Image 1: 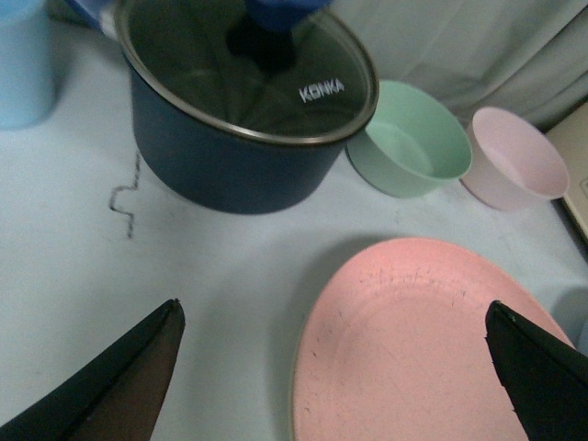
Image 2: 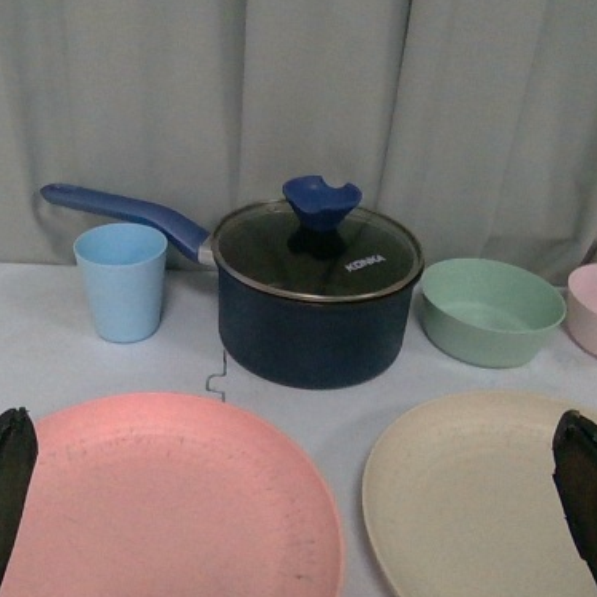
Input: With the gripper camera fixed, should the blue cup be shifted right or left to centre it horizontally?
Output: right
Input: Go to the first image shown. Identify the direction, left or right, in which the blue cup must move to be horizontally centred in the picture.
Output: right
